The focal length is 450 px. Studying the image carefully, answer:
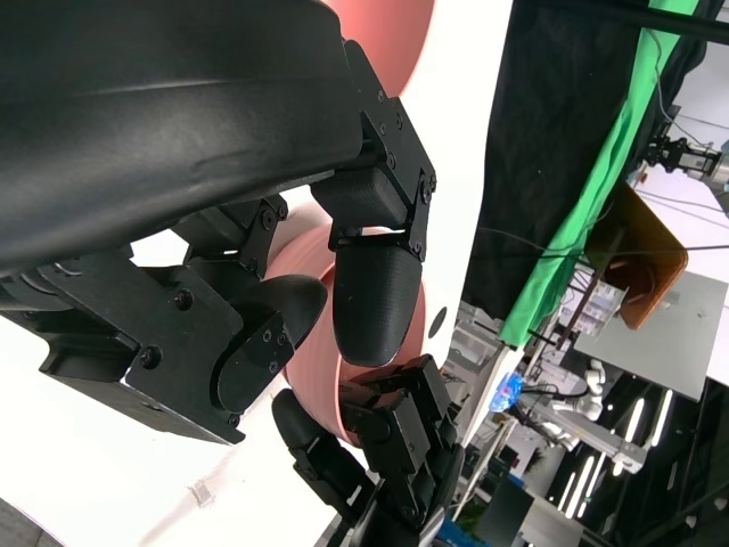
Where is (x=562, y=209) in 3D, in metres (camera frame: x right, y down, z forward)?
(0.387, -0.131, 0.911)

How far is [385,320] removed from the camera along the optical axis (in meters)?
0.131

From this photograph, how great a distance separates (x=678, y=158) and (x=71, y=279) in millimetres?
1397

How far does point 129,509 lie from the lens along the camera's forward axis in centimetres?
28.8

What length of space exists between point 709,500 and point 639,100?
13.463 ft

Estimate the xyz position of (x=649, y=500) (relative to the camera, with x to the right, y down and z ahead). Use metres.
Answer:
(2.559, 2.082, 4.098)

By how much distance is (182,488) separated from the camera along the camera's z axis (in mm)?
329

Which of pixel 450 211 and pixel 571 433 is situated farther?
pixel 571 433

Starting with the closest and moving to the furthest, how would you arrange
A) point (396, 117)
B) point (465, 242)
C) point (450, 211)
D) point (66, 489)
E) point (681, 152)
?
point (396, 117) → point (66, 489) → point (450, 211) → point (465, 242) → point (681, 152)

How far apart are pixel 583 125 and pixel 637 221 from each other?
0.485 m

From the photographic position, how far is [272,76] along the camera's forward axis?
0.238ft

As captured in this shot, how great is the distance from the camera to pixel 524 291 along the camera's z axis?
42.45 inches

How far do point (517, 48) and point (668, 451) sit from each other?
15.383 ft

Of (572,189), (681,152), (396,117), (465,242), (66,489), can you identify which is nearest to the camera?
(396,117)

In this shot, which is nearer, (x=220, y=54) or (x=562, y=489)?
(x=220, y=54)

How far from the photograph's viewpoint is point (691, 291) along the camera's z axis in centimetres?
158.5

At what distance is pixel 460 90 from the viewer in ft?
1.482

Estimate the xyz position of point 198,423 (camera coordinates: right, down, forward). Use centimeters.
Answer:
(-3.3, 2.9, 8.7)

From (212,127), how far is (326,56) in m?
0.032

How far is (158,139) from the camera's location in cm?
5.8

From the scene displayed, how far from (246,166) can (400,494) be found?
212mm

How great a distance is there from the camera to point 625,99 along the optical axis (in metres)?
0.741

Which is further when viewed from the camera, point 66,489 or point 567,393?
point 567,393
